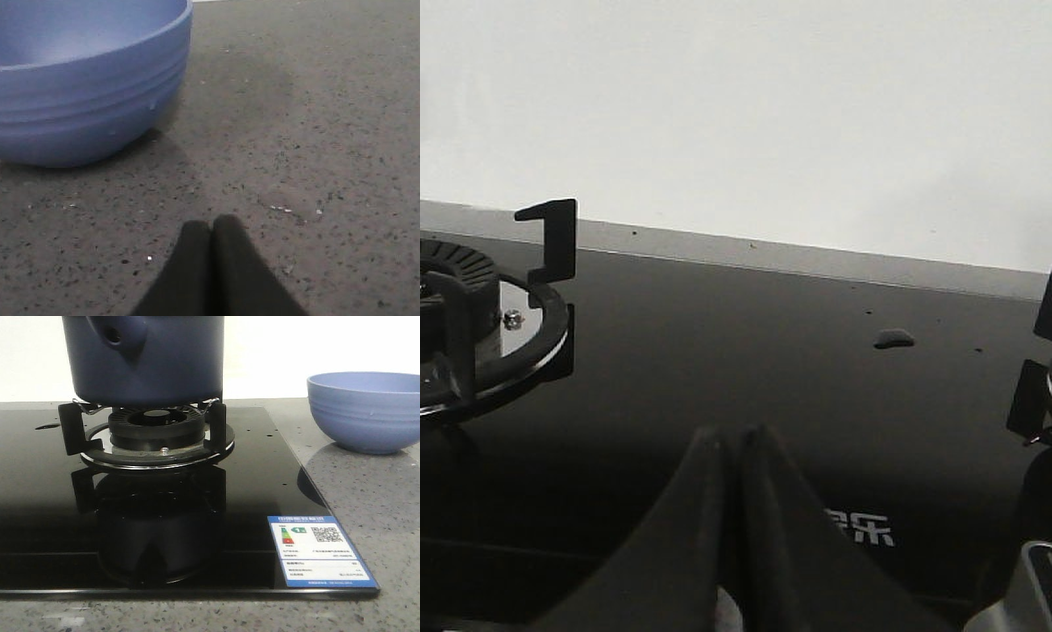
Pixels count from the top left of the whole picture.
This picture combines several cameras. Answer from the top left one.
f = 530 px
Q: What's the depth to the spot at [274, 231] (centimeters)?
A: 22.9cm
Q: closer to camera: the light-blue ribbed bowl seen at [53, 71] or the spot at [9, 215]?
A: The light-blue ribbed bowl seen at [53, 71]
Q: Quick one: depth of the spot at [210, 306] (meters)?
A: 0.093m
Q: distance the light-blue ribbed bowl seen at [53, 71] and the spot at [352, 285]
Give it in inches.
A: 5.6in
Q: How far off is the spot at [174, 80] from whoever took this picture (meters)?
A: 0.268m
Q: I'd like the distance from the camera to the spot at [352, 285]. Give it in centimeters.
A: 20.1cm
